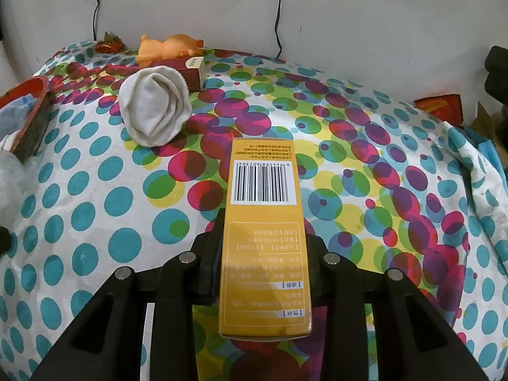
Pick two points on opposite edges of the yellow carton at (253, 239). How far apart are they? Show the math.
Actual size ≈ 2.9 cm
Edge pixels: (223, 239), (305, 239)
Apparent size = 305 - 223 = 82 px
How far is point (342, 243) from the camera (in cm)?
12.3
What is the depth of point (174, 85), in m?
0.142
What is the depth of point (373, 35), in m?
0.201
